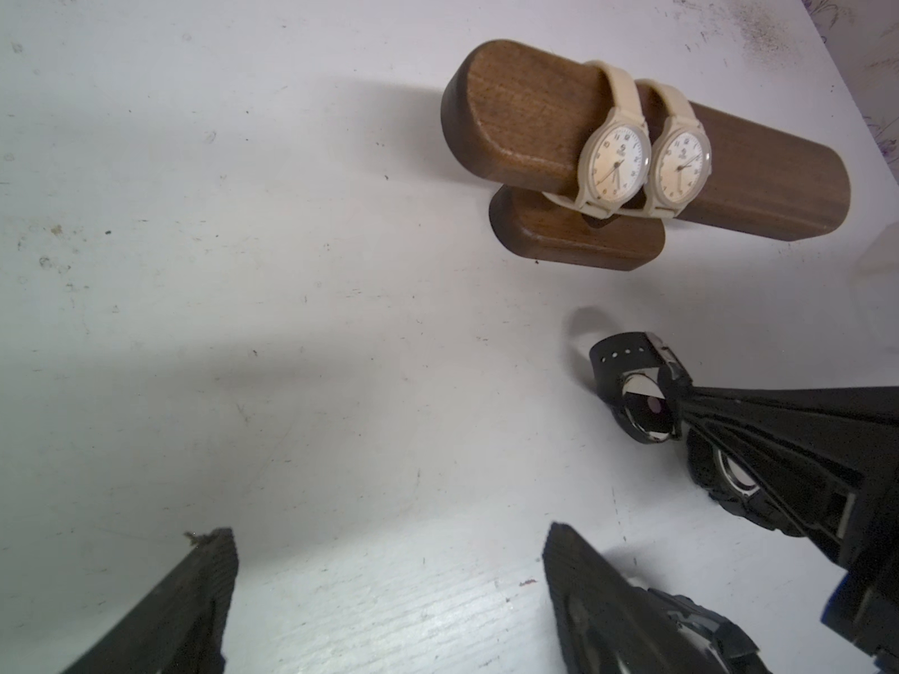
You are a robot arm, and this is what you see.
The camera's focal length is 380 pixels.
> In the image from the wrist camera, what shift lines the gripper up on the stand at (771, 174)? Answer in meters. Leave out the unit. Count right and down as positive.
(0.201, -0.067)
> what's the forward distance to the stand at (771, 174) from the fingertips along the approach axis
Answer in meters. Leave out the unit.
0.151
